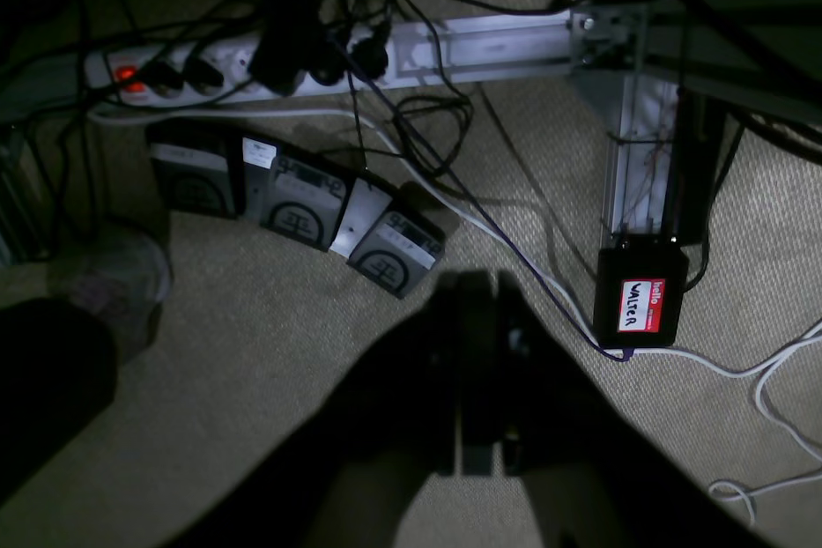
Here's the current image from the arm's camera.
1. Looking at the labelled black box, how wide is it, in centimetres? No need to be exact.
about 10 cm
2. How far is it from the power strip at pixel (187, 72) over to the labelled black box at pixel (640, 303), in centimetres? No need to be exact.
about 54 cm
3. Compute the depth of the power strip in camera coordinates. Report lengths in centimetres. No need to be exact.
about 47 cm
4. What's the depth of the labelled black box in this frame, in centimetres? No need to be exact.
about 58 cm
